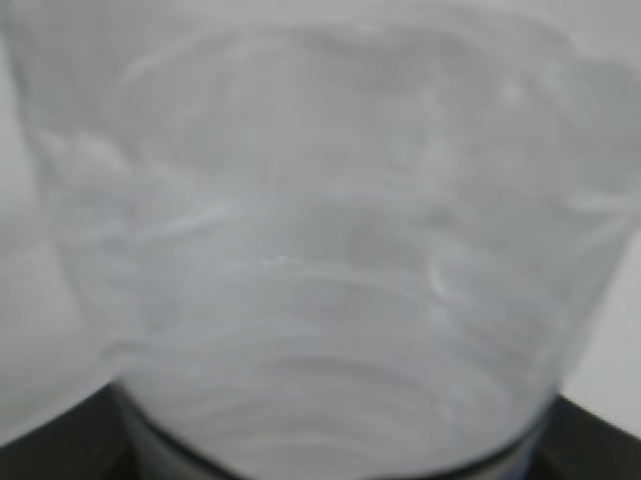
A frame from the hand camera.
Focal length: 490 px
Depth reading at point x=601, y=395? 26.0 centimeters
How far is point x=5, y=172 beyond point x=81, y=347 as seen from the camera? 6.1 centimeters
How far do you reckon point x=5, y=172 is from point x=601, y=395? 36.7 centimeters
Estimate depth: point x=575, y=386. 26.3 centimeters
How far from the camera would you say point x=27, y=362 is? 23.7 centimeters
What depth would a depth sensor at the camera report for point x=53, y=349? 24.4 centimeters
